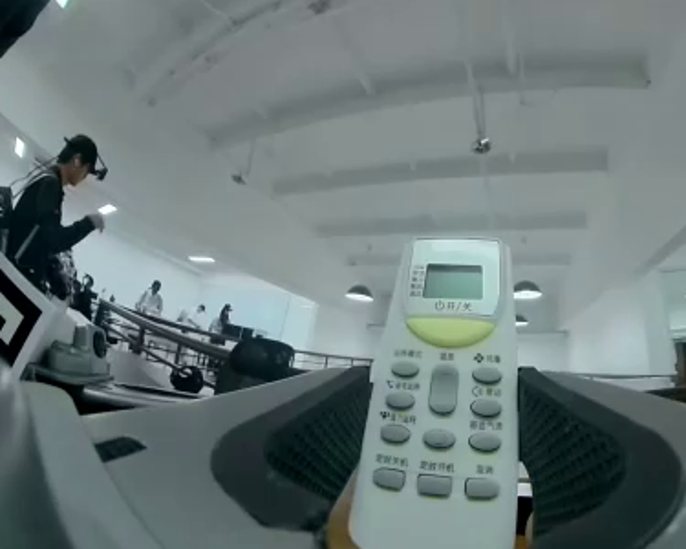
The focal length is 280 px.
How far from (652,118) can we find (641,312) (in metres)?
2.518

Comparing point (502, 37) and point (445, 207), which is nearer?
point (502, 37)

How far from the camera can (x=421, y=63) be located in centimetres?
221.3

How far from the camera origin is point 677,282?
2.066 metres

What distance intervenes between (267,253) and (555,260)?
6589 mm

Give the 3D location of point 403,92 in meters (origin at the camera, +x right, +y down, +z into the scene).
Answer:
(0.535, -1.944, 2.551)

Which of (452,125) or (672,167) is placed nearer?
(672,167)

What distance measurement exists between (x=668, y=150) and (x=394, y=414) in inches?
122.12

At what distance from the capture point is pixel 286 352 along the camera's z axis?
4.094 ft

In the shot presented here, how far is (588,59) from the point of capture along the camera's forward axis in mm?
1403

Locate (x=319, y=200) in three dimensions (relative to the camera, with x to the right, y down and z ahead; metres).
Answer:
(-0.491, -1.394, 5.344)

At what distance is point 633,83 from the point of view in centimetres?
122.3

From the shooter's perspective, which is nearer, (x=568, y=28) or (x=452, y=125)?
(x=568, y=28)

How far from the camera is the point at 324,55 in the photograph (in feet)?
7.962

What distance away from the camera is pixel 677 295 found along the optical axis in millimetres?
2061

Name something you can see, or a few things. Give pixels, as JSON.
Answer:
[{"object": "cap", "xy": [79, 147]}]

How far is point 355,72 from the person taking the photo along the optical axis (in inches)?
99.56

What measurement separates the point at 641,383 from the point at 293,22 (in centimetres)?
453.7
